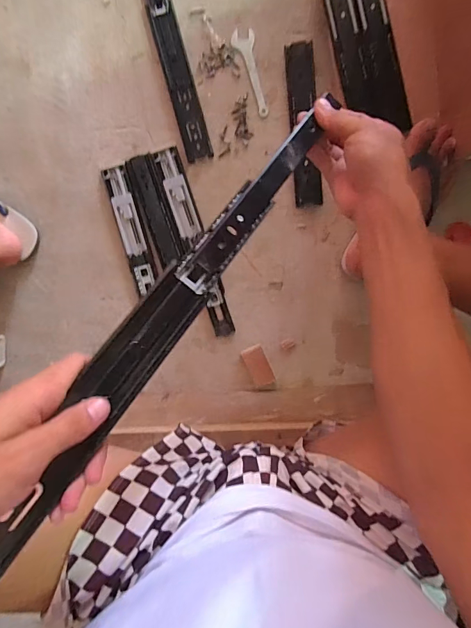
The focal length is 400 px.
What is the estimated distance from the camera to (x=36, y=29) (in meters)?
0.640

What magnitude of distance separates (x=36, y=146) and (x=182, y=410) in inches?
19.69

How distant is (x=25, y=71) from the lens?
652 mm

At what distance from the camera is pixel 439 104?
0.602 m

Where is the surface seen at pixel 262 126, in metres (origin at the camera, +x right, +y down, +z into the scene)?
(0.044, -0.307, 0.638)

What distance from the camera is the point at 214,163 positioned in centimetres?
65.1

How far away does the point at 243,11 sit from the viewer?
2.029ft

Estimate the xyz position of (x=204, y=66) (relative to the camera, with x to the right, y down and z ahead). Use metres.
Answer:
(-0.051, -0.400, 0.630)

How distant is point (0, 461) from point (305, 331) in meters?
0.524

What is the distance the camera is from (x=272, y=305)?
682 mm

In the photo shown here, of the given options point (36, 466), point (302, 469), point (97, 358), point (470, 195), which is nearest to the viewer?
point (36, 466)

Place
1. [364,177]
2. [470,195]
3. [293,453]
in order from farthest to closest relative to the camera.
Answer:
[470,195]
[293,453]
[364,177]

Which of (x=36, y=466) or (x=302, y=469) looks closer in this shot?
(x=36, y=466)

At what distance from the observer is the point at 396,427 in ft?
1.060

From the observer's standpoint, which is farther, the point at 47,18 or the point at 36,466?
the point at 47,18

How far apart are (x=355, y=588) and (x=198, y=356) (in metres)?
0.452

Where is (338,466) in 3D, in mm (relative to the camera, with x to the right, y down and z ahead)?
(105, 155, 409)

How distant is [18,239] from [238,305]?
377 mm

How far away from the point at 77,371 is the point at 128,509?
18.4 centimetres

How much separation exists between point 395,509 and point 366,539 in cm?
3.8

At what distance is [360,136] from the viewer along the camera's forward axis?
35.3 centimetres

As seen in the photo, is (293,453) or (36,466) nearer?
(36,466)

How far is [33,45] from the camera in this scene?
646 mm
